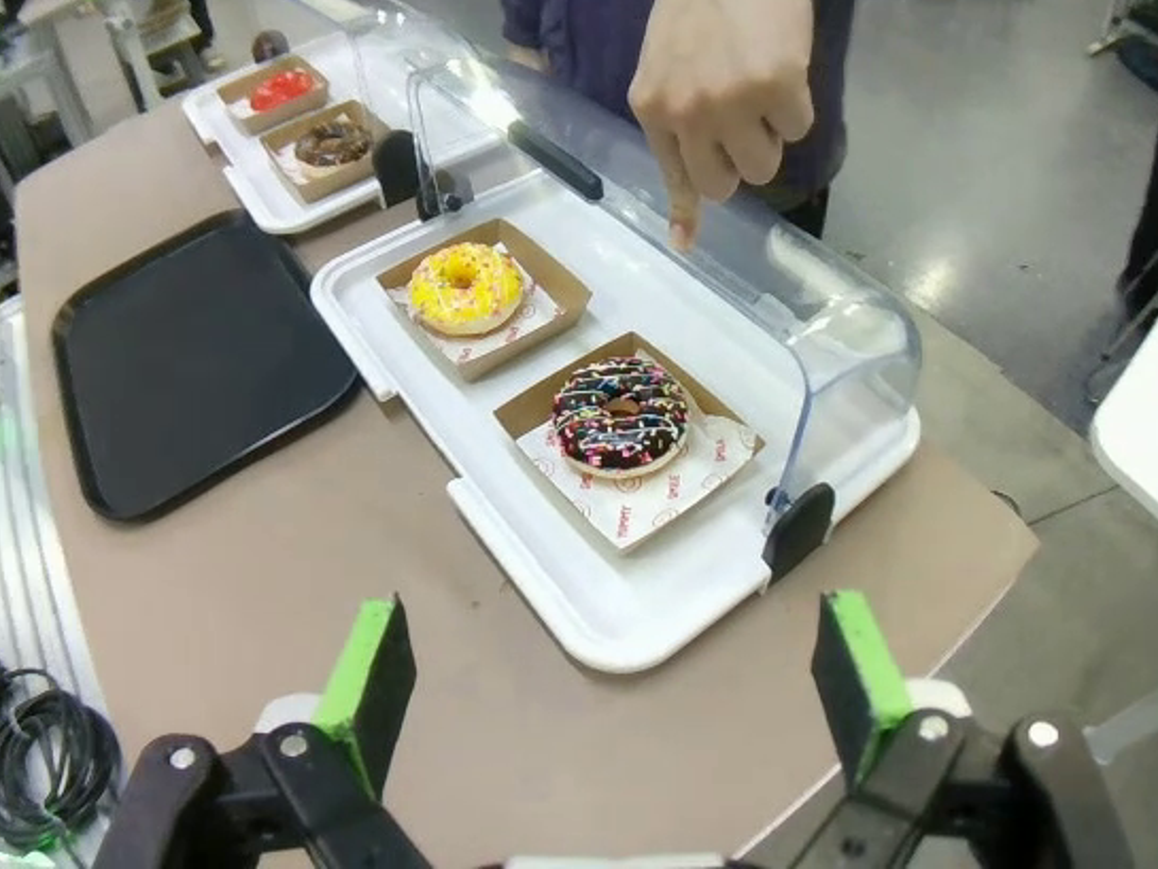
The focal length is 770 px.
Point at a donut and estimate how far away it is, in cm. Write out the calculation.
Position in the image: (621, 413)
Edges: (553, 417), (687, 417)
Size in the image = 687 - 553 = 134 px
True size ≈ 9.1 cm
Depth = focal length × true size / size in the image = 770 × 9.1 / 134 = 52.3 cm
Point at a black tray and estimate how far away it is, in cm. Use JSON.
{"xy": [196, 358], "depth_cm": 63.1}
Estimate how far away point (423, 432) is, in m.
0.55
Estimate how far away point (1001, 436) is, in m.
1.61
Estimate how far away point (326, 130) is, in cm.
81.9
